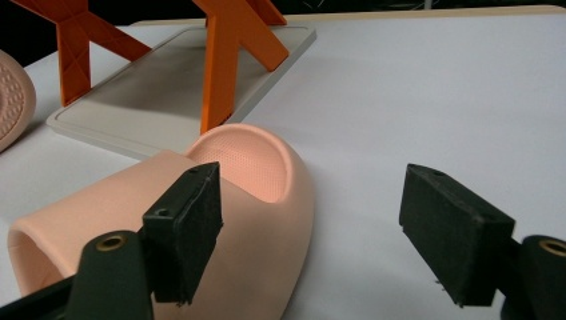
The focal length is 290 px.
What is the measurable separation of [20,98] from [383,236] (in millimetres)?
406

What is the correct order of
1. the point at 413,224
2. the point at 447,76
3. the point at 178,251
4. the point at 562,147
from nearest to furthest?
1. the point at 178,251
2. the point at 413,224
3. the point at 562,147
4. the point at 447,76

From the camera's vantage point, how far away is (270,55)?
288mm

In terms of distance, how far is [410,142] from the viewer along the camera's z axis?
207 mm

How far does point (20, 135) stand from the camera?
35.0 cm

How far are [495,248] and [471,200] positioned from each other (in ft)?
0.039

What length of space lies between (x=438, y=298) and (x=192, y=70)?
334 mm

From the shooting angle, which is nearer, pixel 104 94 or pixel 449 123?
pixel 449 123

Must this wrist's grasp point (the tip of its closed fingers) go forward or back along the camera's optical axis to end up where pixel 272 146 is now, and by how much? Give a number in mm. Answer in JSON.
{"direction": "forward", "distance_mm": 64}

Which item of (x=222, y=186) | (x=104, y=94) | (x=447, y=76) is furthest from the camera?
(x=104, y=94)

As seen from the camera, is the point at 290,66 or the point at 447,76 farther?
the point at 290,66

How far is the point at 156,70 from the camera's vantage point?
379 millimetres

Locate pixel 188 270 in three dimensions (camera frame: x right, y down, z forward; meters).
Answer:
(-0.022, 0.026, 0.069)

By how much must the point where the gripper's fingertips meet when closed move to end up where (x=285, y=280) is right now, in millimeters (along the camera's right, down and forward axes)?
(-8, 48, 18)

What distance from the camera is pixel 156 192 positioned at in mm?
124

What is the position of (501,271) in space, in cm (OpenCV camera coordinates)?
(4.9, 2.5, 6.4)

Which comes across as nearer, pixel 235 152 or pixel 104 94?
pixel 235 152

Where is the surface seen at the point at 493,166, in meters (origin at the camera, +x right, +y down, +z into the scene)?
(0.130, 0.004, 0.178)

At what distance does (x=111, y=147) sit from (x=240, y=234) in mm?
215

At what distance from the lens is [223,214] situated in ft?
0.407

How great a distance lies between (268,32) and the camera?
0.914 feet

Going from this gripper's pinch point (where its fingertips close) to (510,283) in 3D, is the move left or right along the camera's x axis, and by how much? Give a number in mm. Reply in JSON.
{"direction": "right", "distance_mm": 40}

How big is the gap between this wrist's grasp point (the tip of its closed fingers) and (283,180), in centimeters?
5.4

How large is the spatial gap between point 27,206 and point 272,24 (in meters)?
0.339

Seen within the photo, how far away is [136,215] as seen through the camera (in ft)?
0.368

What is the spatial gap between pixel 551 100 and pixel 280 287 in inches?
9.11

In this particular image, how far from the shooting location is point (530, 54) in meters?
0.251
